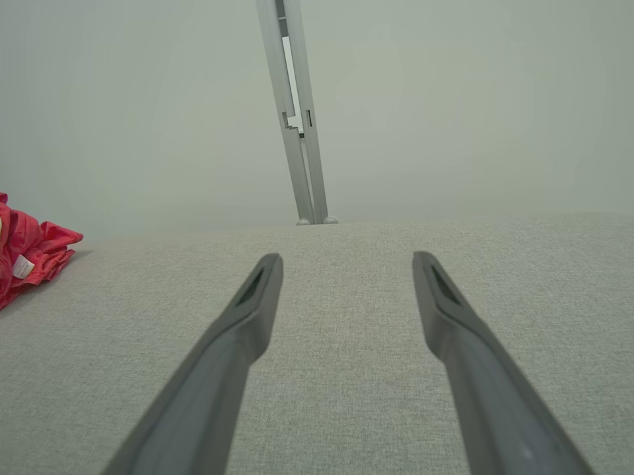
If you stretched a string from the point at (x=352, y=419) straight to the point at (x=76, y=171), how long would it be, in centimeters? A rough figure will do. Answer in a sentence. A string stretched from the point at (x=352, y=419) to the point at (x=76, y=171) would measure 96 cm.
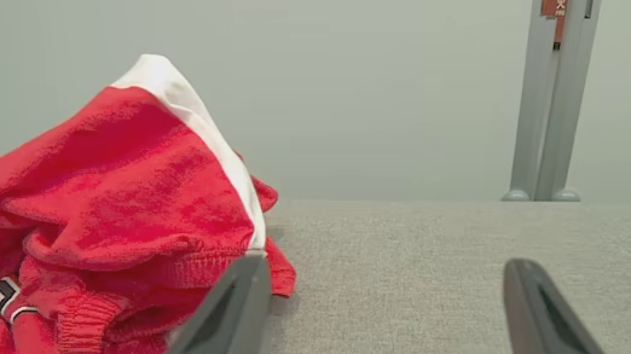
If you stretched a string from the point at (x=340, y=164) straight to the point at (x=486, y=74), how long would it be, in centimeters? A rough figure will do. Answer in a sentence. A string stretched from the point at (x=340, y=164) to the point at (x=486, y=74) would measure 22 cm.
